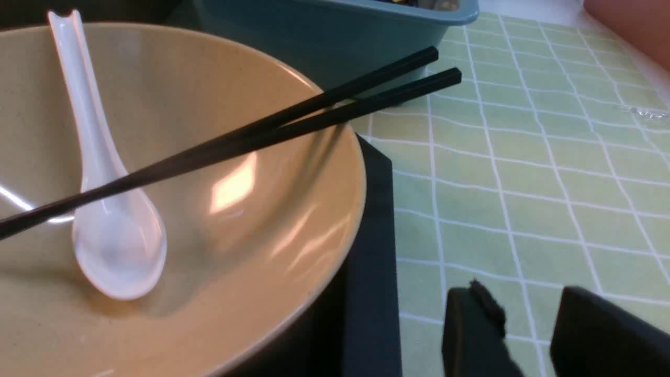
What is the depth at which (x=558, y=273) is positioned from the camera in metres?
0.253

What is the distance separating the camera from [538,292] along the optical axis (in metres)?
0.242

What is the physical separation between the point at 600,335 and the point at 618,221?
0.217 metres

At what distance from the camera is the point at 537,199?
0.966 feet

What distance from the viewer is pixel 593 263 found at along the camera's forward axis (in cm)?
26.1

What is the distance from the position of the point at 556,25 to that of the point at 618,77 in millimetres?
104

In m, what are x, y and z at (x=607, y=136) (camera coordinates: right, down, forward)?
(0.203, -0.044, 0.354)

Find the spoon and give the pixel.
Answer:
[100, 173]

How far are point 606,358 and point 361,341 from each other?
0.095 meters

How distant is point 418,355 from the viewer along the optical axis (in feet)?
0.686

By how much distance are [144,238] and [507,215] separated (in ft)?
0.655

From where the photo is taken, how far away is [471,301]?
0.108 m

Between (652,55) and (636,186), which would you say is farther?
(652,55)

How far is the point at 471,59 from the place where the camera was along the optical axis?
421mm

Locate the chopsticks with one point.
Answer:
(272, 125)

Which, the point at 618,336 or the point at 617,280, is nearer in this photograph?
the point at 618,336

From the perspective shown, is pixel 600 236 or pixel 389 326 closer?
pixel 389 326

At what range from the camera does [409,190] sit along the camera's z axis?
288mm

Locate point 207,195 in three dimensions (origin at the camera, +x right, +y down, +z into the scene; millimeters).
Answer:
(-66, 0, 247)
